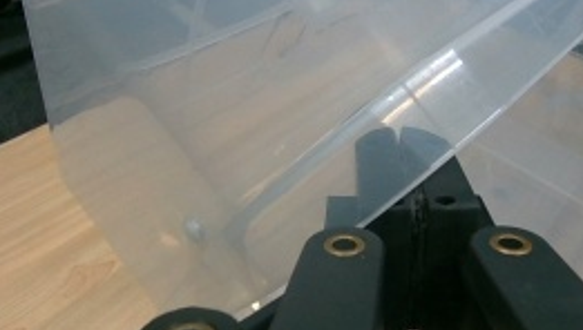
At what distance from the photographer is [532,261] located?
6.8 cm

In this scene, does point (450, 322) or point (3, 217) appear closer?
point (450, 322)

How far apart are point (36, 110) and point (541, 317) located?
1.691m

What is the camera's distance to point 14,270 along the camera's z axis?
1.217 ft

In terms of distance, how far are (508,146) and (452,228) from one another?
1.075ft

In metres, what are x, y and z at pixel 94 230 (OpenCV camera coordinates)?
(-0.147, 0.051, 0.393)

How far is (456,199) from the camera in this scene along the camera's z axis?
86 millimetres

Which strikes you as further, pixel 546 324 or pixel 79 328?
pixel 79 328

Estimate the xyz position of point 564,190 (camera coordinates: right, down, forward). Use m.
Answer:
(0.210, 0.020, 0.348)

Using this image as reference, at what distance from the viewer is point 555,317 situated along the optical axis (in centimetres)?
5.6

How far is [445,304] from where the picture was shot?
8.6 centimetres

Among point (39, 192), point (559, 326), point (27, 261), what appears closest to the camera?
point (559, 326)

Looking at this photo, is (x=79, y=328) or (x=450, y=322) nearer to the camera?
(x=450, y=322)

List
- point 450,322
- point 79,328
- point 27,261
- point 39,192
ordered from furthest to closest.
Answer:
1. point 39,192
2. point 27,261
3. point 79,328
4. point 450,322

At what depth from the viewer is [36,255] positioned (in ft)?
1.248

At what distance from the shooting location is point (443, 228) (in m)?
0.084

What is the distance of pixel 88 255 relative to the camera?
0.378 meters

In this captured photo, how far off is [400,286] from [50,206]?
0.387 metres

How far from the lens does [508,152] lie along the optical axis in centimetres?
37.1

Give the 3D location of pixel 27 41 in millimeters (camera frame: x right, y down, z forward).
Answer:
(-896, -426, 1823)

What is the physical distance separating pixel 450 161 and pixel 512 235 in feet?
0.101

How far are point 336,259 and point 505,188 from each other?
1.033ft
